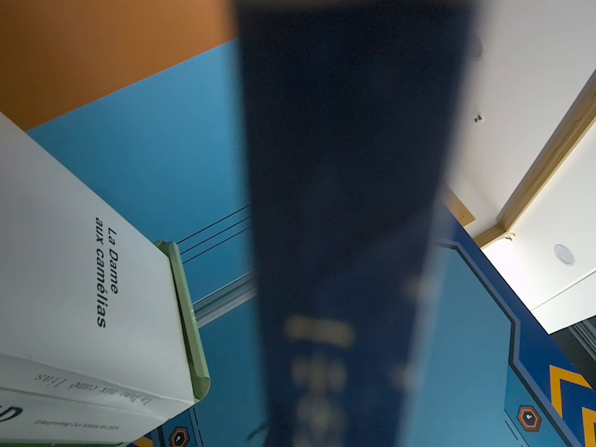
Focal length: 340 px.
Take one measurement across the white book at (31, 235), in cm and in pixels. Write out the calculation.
Actual span ≈ 16.6 cm
Edges: (2, 387), (47, 153)
Apparent span = sqrt((47 - 2)^2 + (387 - 153)^2) = 238 px
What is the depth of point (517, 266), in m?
2.574
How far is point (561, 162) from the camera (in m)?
1.812
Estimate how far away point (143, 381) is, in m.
0.274
